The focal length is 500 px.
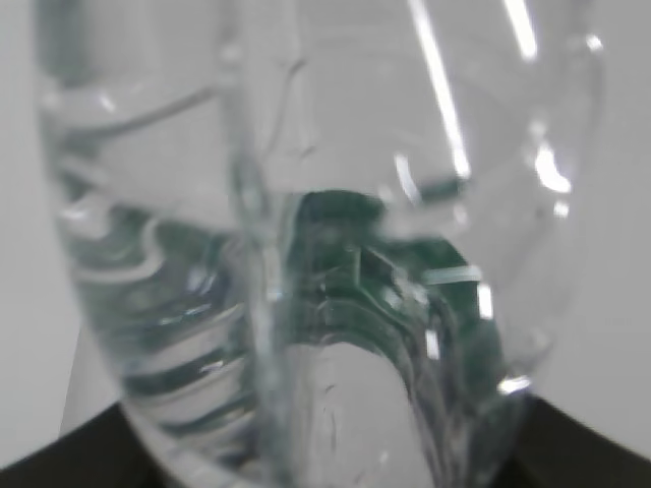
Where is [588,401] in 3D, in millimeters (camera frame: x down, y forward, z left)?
(110, 316, -163)

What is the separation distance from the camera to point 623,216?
32.1 cm

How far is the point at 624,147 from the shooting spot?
1.068 ft

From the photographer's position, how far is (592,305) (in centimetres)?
32.2

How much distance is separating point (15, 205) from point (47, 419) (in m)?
0.173

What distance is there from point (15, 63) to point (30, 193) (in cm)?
10.9

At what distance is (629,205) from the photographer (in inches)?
12.62

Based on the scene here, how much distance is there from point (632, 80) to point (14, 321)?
48.7cm

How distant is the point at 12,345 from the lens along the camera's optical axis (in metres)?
0.399

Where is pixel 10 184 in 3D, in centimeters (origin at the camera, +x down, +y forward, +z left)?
(-3.3, 40.5, 25.5)

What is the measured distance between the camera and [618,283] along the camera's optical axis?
318 mm

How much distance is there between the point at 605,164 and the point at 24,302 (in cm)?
44.6

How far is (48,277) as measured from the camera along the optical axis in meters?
0.419

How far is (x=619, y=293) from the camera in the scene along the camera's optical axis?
31.8 cm

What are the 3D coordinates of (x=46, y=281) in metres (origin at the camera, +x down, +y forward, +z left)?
(0.046, 0.418, 0.234)

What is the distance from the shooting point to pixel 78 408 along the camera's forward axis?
0.400 m

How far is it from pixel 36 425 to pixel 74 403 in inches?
1.41

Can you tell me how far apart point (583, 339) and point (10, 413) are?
16.67 inches
